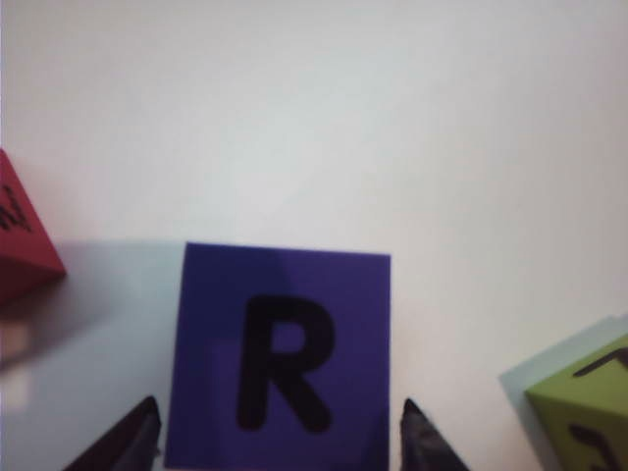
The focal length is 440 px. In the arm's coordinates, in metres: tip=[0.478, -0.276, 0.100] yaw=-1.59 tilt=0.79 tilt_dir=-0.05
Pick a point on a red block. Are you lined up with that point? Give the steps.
Red block: at (31, 264)
Spot straight below the gripper: (279, 413)
Error right in the image ≈ -0.076 m
Error up in the image ≈ 0.038 m
Image right, in the arm's axes = (cos(yaw), sin(yaw)) = (cos(-1.59), sin(-1.59)) = (-0.019, -1.000)
Image up, in the arm's axes = (-sin(yaw), cos(yaw)) = (1.000, -0.019)
Move = error right × image right + error up × image up = -0.076 × (-0.019, -1.000) + 0.038 × (1.000, -0.019) = (0.039, 0.075) m
Goal = tip + move = (0.478, -0.276) + (0.039, 0.075) = (0.517, -0.201) m
Distance to move = √(0.039² + 0.075²) = 0.085 m
Lined up (within 0.02 m)? 0.085 ≥ 0.02, so no
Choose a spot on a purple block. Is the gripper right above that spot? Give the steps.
Purple block: at (319, 304)
Spot straight below the gripper: (279, 413)
Error right in the image ≈ 0.009 m
Error up in the image ≈ 0.024 m
Image right, in the arm's axes = (cos(yaw), sin(yaw)) = (cos(-1.59), sin(-1.59)) = (-0.019, -1.000)
Image up, in the arm's axes = (-sin(yaw), cos(yaw)) = (1.000, -0.019)
Move = error right × image right + error up × image up = 0.009 × (-0.019, -1.000) + 0.024 × (1.000, -0.019) = (0.024, -0.009) m
Goal = tip + move = (0.478, -0.276) + (0.024, -0.009) = (0.502, -0.285) m
Distance to move = √(0.024² + (-0.009)²) = 0.026 m
Lined up (within 0.02 m)? 0.026 ≥ 0.02, so no
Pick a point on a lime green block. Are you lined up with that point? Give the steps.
Lime green block: at (581, 402)
Spot straight below the gripper: (279, 413)
Error right in the image ≈ 0.084 m
Error up in the image ≈ 0.002 m
Image right, in the arm's axes = (cos(yaw), sin(yaw)) = (cos(-1.59), sin(-1.59)) = (-0.019, -1.000)
Image up, in the arm's axes = (-sin(yaw), cos(yaw)) = (1.000, -0.019)
Move = error right × image right + error up × image up = 0.084 × (-0.019, -1.000) + 0.002 × (1.000, -0.019) = (0.000, -0.084) m
Goal = tip + move = (0.478, -0.276) + (0.000, -0.084) = (0.478, -0.360) m
Distance to move = √(0.000² + (-0.084)²) = 0.084 m
Lined up (within 0.02 m)? 0.084 ≥ 0.02, so no
